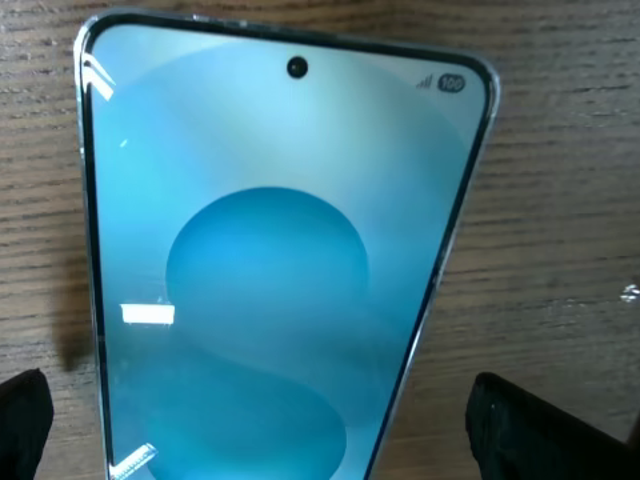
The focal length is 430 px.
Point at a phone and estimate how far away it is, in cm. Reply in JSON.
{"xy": [282, 142], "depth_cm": 7.7}
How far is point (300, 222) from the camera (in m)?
0.084
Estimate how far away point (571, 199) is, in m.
0.094
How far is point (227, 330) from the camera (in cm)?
9.4
